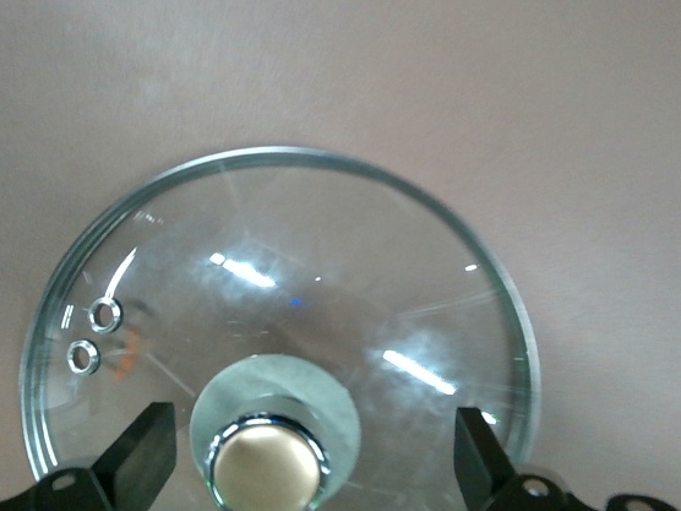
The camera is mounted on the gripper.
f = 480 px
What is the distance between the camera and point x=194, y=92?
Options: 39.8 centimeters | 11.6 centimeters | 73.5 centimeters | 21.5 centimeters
21.5 centimeters
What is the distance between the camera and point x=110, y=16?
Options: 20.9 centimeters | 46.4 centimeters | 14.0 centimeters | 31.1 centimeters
20.9 centimeters
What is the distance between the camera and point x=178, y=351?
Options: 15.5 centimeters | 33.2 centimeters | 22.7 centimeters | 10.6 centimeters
22.7 centimeters
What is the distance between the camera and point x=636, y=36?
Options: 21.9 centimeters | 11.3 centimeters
21.9 centimeters
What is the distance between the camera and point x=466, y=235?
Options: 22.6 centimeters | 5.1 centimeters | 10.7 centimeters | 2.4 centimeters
22.6 centimeters
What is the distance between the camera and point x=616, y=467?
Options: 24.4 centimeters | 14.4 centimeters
24.4 centimeters
